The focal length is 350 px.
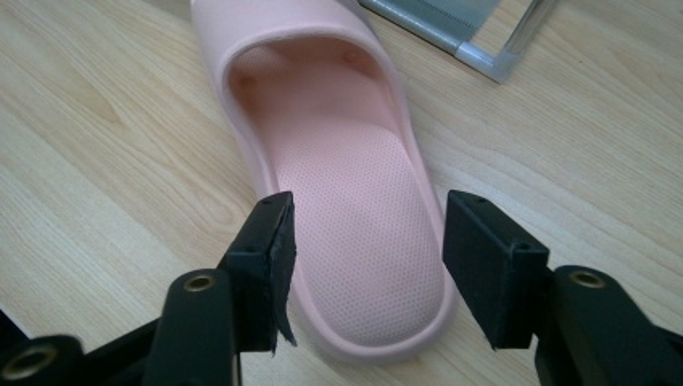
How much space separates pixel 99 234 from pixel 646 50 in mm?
366

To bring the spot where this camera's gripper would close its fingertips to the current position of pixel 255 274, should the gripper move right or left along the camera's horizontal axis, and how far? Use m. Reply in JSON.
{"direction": "left", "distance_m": 0.026}

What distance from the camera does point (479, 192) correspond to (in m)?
0.207

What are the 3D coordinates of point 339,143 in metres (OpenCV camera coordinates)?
(-0.001, -0.026, 0.187)

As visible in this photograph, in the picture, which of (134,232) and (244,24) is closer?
(244,24)

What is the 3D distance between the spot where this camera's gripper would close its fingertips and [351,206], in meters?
0.060

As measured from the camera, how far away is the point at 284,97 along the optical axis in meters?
0.208

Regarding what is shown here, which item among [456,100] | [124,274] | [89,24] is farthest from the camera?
[89,24]

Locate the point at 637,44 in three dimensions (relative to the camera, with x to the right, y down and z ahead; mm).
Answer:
(197, -99, 231)

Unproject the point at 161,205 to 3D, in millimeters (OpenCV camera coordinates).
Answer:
(-108, 7, 210)

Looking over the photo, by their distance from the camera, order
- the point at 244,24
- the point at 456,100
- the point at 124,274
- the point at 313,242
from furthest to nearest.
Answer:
the point at 456,100 > the point at 124,274 > the point at 313,242 > the point at 244,24

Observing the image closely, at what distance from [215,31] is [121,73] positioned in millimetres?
125

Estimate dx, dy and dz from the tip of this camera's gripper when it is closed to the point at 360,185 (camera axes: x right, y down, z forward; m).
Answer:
(0.001, -0.010, 0.064)

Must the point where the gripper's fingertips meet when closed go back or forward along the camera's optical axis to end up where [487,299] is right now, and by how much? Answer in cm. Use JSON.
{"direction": "back", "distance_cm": 3.3}

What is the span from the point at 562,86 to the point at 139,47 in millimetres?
288

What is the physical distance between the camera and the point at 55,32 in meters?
0.252

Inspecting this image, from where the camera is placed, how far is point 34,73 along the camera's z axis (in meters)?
0.242

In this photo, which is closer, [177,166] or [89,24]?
[177,166]

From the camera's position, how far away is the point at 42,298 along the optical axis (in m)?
0.197

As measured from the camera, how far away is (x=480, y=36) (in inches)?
9.30

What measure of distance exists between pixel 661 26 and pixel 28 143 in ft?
1.397

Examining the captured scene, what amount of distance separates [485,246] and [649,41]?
256 millimetres

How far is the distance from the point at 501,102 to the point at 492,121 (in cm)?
1.6

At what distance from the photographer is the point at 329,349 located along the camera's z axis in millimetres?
165

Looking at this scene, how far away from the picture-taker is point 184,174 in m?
0.216

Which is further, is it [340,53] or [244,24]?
[340,53]

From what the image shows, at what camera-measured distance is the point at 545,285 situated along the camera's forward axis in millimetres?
71
